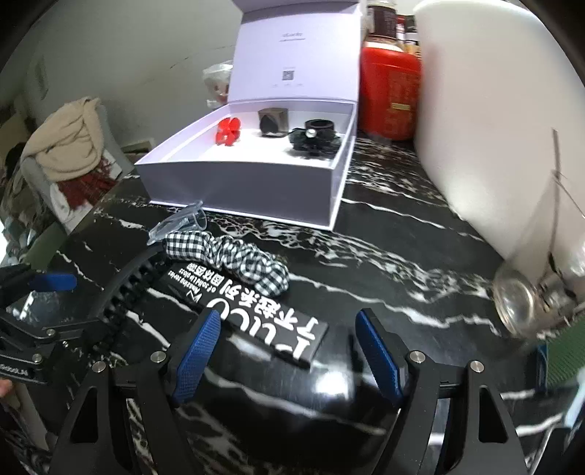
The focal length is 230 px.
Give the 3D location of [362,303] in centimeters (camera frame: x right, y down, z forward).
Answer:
(5.0, 3.6, 14.3)

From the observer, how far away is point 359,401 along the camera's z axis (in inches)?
4.02

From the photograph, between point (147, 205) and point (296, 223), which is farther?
point (147, 205)

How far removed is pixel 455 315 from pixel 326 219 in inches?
5.08

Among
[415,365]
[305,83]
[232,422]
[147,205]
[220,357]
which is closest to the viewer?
[415,365]

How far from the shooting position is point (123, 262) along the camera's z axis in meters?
0.185

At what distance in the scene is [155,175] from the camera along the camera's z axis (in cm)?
20.6

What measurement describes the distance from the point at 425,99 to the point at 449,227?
0.193m

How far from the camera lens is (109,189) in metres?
0.660

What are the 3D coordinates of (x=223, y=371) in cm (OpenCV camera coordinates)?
(-4.0, 7.5, 12.0)

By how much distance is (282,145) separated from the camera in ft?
0.983

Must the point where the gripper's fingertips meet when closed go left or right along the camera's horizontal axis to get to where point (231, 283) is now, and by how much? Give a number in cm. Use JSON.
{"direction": "left", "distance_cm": 3.7}

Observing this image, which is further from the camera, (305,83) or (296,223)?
(305,83)

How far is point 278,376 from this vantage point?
0.117m

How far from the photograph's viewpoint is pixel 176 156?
0.861 ft

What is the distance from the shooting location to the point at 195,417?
9.9 cm

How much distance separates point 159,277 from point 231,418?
0.126 m

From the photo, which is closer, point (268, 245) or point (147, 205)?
point (268, 245)

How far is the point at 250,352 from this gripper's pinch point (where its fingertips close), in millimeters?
36

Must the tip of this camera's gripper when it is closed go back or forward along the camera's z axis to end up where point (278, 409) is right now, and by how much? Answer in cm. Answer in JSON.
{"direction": "back", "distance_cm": 2.6}

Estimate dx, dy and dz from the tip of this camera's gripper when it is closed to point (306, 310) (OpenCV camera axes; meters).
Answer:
(0.011, 0.003, 0.015)

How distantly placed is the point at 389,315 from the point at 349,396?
0.059m

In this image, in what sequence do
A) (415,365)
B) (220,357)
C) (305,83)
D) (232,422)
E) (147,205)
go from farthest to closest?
(305,83) > (147,205) > (220,357) > (232,422) > (415,365)

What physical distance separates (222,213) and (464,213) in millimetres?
253

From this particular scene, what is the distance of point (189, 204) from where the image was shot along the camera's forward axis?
22.6 centimetres

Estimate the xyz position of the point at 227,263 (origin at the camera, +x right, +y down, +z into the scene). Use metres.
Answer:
(-0.036, 0.008, 0.133)

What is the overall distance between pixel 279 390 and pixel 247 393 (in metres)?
0.019
